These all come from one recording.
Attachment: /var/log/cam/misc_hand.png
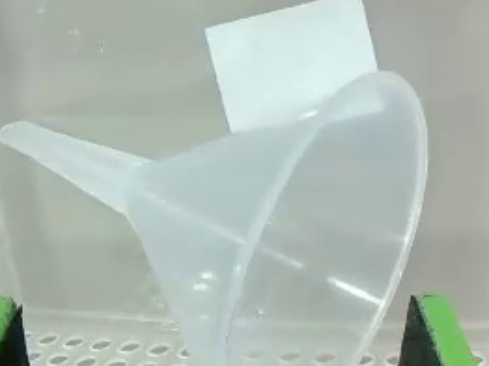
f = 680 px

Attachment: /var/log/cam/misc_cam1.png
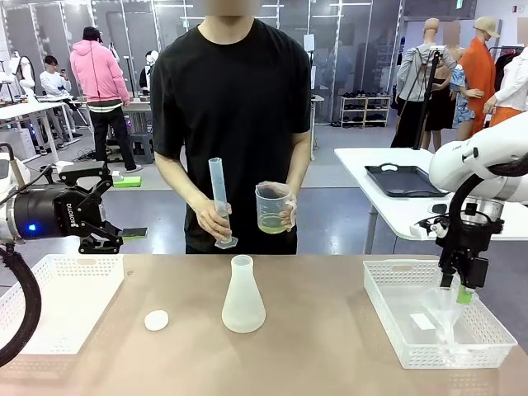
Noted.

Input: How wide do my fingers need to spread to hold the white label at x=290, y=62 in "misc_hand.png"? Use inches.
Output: 1.2
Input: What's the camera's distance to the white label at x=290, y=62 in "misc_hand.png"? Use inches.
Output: 8.2
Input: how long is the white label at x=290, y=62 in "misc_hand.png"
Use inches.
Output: 2.0
